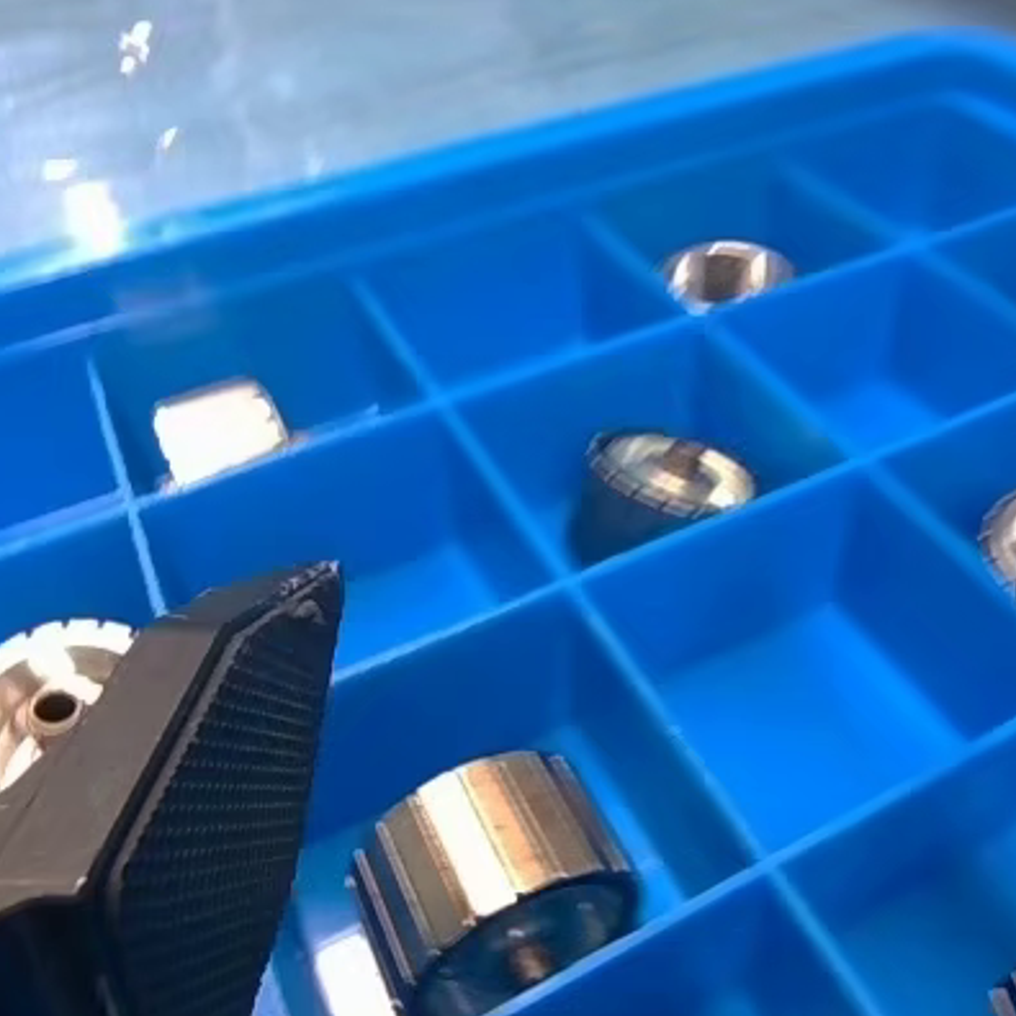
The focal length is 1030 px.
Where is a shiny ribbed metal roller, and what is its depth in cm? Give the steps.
Location: (492, 878)
Opposite edges: (371, 946), (601, 815)
Size in the image = √((601 - 371)² + (946 - 815)²) = 265 px
True size ≈ 3.5 cm
Distance = focal length × true size / size in the image = 1030 × 3.5 / 265 = 13.6 cm
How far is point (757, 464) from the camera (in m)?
0.210
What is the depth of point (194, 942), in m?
0.067
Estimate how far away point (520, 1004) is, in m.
0.119
